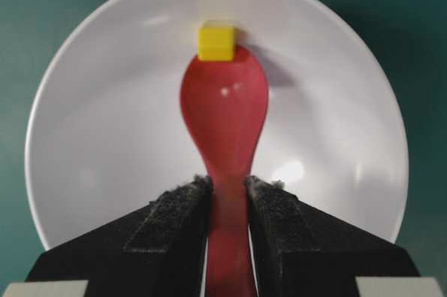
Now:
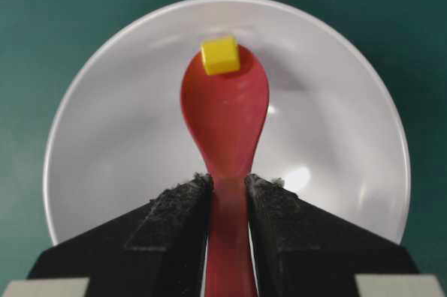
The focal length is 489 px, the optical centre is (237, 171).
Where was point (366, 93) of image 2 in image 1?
[364, 79]
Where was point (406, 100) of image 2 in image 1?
[408, 71]
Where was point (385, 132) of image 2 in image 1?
[383, 122]
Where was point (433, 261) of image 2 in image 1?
[427, 238]
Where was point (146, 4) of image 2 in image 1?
out of view
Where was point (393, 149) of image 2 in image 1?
[390, 140]
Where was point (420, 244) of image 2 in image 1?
[415, 220]
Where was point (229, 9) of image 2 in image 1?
out of view
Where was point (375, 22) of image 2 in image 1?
out of view
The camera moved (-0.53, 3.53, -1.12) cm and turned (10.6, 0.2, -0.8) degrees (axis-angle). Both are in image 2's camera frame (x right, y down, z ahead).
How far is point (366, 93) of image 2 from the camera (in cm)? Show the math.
In image 1: (364, 79)
Lens distortion: small
Corrected for the turn = (364, 79) rotated by (-10.6, -0.2, 0.8) degrees = (361, 172)
Parallax in y = 172 - 93 = 79 px
Pixels from centre = 172 - 171 = 1 px
Depth = (focal length * move down - pixels from centre * move ahead) / parallax = (489 * 3.53 - 1 * (-1.12)) / 79 = (1726.17 - (-1.12)) / 79 = 1727.29 / 79 = 21.9 cm
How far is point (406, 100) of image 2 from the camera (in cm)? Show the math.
In image 1: (408, 71)
Lens distortion: small
Corrected for the turn = (408, 71) rotated by (-10.6, -0.2, 0.8) degrees = (403, 165)
Parallax in y = 165 - 100 = 65 px
Pixels from centre = 165 - 171 = -6 px
Depth = (focal length * move down - pixels from centre * move ahead) / parallax = (489 * 3.53 - (-6) * (-1.12)) / 65 = (1726.17 - 6.72) / 65 = 1719.45 / 65 = 26.5 cm
